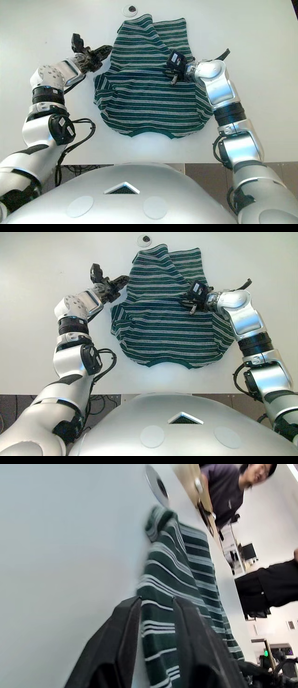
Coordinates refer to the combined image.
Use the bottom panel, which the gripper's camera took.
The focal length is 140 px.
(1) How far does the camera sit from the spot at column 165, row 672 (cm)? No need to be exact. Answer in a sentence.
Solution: From where the picture was taken, the spot at column 165, row 672 is about 12 centimeters away.
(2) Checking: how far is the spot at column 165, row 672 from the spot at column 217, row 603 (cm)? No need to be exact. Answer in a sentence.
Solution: Between the spot at column 165, row 672 and the spot at column 217, row 603, the distance is 21 centimeters.
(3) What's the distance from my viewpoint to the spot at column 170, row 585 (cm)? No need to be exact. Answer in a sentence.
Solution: The camera is separated from the spot at column 170, row 585 by 16 centimeters.
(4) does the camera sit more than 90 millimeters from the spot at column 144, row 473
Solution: yes
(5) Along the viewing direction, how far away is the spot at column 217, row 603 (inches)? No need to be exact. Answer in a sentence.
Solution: Measured from the camera, the spot at column 217, row 603 is 11 inches away.
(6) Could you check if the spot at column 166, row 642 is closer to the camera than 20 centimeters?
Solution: yes
